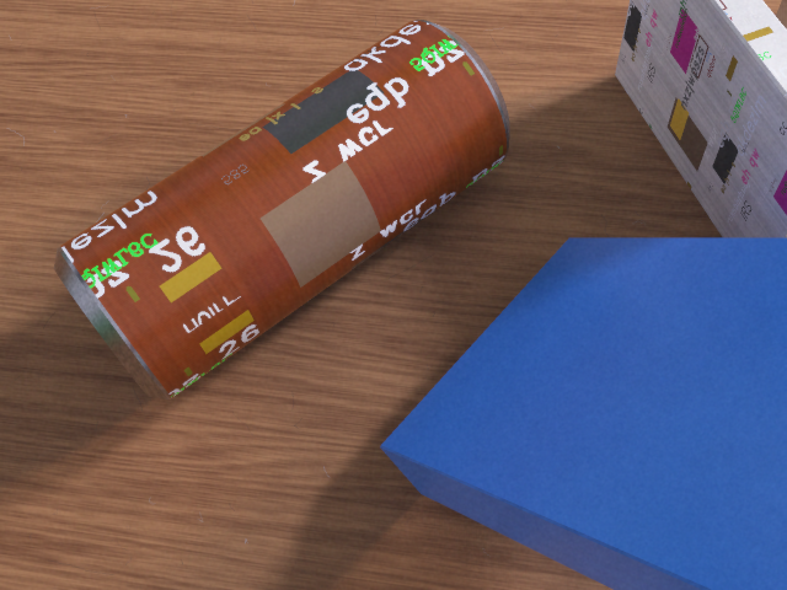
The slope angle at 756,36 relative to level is 0°.
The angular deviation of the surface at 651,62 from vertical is 0°.
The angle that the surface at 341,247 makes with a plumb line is 13°.
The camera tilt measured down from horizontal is 61°.
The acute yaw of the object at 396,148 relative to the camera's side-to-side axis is 38°.
